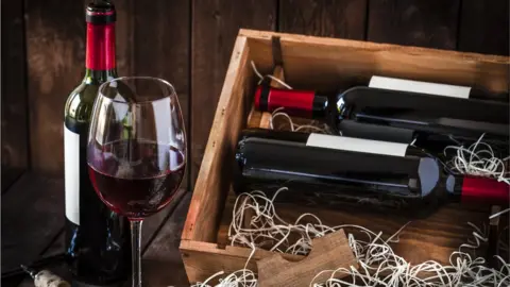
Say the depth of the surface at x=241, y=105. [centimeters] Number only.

150

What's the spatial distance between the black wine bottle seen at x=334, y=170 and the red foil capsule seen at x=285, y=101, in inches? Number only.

5

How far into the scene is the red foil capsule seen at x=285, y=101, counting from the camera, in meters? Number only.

1.47

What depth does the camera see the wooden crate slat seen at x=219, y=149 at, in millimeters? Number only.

1404

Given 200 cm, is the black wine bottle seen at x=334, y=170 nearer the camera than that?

yes

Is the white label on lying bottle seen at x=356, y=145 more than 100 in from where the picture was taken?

no

